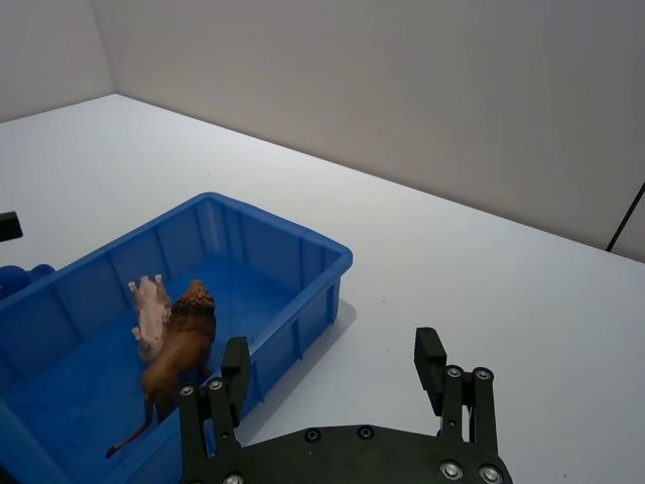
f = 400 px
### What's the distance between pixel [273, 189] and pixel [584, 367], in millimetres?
approx. 401 mm

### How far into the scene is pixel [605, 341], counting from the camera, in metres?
approx. 0.34 m

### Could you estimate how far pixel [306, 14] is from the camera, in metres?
approx. 0.52 m

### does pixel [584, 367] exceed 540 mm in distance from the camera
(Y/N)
N

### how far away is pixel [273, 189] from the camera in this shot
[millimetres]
approx. 548 mm

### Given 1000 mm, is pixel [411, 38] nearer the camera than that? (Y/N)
Y

